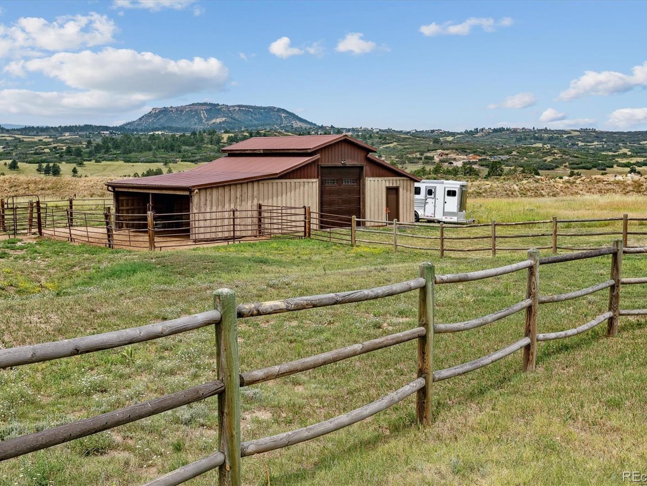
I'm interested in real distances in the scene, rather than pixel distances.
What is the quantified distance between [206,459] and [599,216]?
30231 mm

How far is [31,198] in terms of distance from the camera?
158 ft

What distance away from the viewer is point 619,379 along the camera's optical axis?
600cm

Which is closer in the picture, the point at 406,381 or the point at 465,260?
the point at 406,381

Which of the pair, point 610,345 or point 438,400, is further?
point 610,345

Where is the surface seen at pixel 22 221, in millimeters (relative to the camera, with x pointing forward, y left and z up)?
(29596, 14518, 1046)

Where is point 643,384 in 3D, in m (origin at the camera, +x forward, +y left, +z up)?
(5.84, -3.09, -1.36)

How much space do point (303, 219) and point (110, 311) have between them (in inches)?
625

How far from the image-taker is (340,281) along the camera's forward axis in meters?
13.2

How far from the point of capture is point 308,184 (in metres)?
27.2

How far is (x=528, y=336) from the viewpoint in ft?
21.5

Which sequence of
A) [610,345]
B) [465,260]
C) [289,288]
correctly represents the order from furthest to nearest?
1. [465,260]
2. [289,288]
3. [610,345]

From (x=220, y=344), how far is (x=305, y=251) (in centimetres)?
1673

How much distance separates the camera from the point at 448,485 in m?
4.09

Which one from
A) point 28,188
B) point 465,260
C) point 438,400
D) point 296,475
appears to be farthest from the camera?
point 28,188

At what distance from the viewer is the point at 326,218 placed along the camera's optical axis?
2747 cm

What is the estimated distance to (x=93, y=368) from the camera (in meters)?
7.60

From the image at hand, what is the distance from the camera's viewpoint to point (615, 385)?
230 inches

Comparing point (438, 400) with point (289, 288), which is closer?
point (438, 400)

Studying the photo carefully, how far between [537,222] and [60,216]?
22037mm

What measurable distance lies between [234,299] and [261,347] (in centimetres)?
459

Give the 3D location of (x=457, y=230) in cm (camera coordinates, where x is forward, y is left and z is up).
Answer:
(2807, -620, 60)

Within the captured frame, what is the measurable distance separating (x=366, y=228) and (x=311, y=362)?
1876 centimetres
